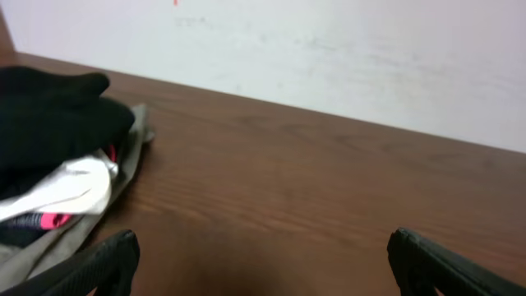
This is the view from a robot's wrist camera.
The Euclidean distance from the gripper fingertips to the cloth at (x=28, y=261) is 0.220 metres.
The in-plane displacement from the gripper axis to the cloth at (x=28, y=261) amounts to 0.183 metres to the left and 0.097 metres down.
